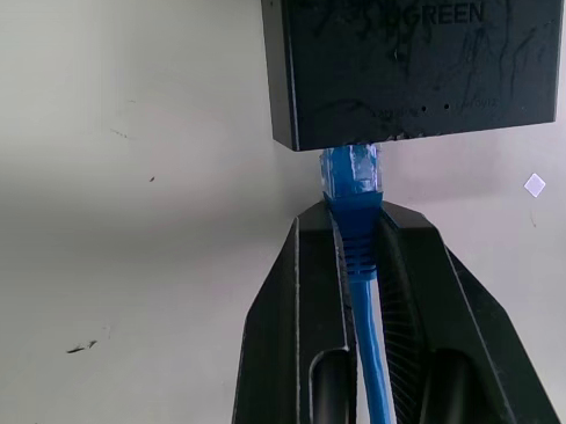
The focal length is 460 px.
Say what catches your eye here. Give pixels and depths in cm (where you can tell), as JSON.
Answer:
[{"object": "blue Ethernet cable", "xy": [364, 262]}, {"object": "small black box", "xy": [412, 22], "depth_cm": 7.0}]

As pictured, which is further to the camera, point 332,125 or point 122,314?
point 122,314

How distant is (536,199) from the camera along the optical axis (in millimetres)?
117

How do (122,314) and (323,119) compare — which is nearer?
(323,119)

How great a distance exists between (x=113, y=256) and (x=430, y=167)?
0.07 meters

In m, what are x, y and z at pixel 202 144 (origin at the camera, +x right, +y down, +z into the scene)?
(-0.017, -0.015, 0.097)

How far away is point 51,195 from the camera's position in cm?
9.5

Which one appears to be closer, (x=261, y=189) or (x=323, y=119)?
(x=323, y=119)

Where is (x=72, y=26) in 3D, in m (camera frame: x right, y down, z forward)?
(-0.040, -0.036, 0.086)

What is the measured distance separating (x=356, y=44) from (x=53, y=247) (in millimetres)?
75

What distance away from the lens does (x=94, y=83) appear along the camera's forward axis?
0.295 ft

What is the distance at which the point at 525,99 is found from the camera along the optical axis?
75mm

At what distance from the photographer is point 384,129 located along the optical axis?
2.90 inches

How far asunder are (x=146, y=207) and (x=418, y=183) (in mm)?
62

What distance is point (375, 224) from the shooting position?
8.7 cm

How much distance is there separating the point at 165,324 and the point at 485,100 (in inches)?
3.26

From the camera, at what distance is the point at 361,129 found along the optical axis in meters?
0.07

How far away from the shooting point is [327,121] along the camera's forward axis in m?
0.07
